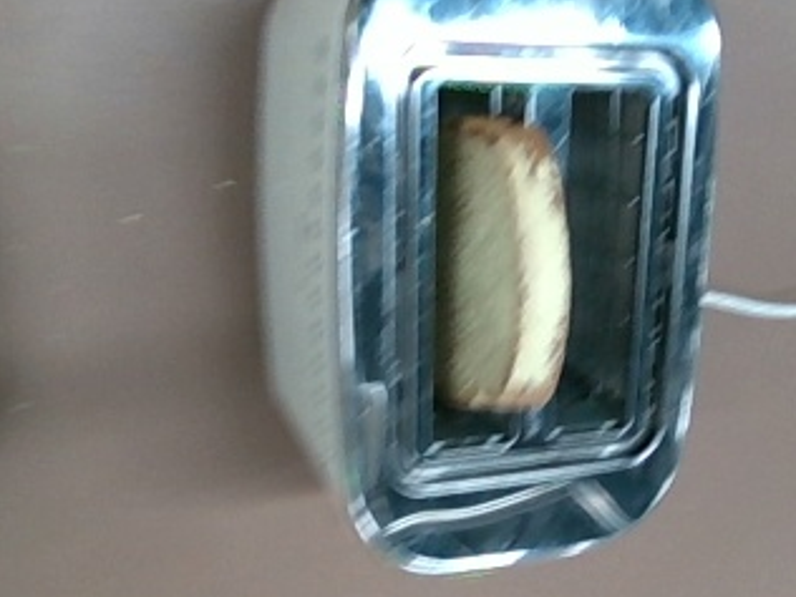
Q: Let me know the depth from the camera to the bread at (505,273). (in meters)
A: The depth is 0.337 m.
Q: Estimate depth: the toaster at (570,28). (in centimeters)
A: Looks like 34.6 cm.
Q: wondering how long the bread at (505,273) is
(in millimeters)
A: About 104 mm, I think.
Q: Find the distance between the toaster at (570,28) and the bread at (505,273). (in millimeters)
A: Around 91 mm, point to point.
